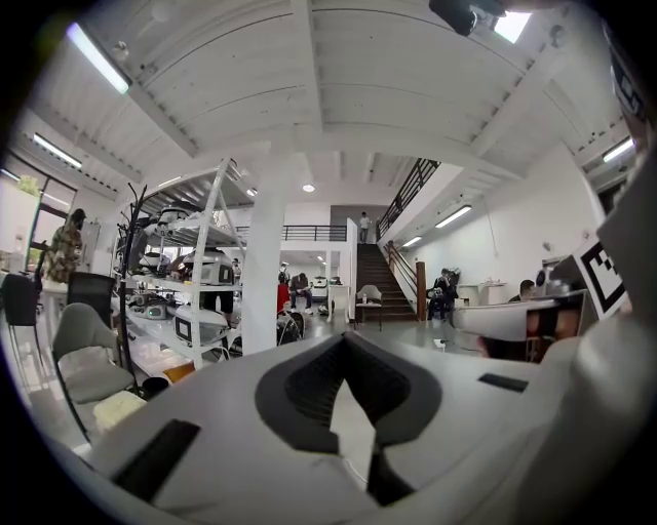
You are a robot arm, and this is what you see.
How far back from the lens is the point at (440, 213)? ~3219 millimeters
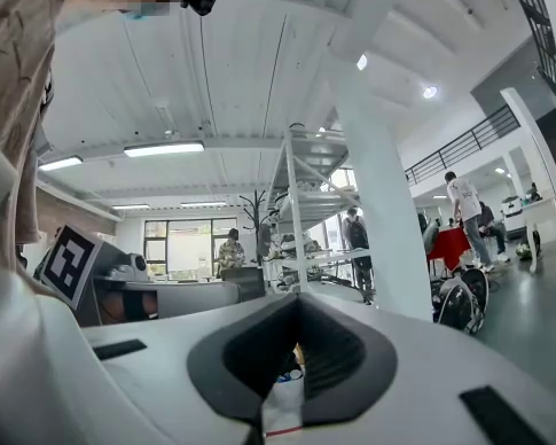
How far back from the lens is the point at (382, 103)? ~4108 millimeters
